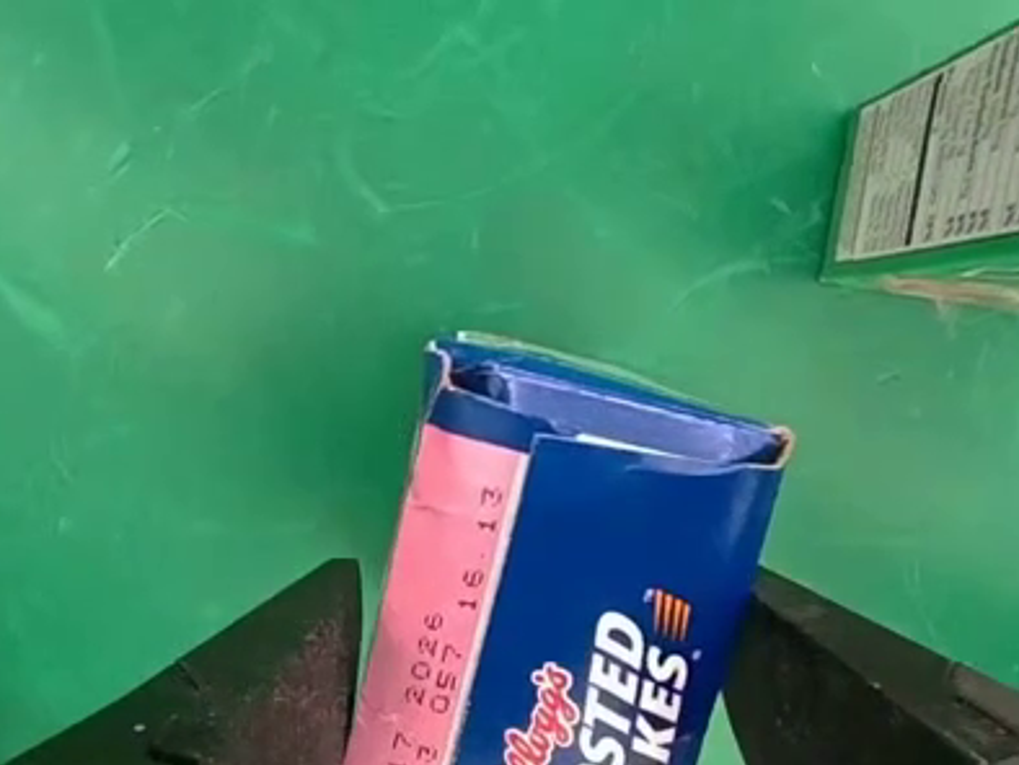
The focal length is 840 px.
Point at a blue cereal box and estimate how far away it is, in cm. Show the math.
Location: (588, 505)
Edge pixels: (378, 627), (715, 697)
Size in the image = sqrt((715 - 378)^2 + (697 - 627)^2) = 344 px
True size: about 3.7 cm
Distance = focal length * true size / size in the image = 840 * 3.7 / 344 = 9.0 cm
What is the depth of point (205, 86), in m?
0.190
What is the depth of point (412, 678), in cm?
8.8
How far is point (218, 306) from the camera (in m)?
0.197
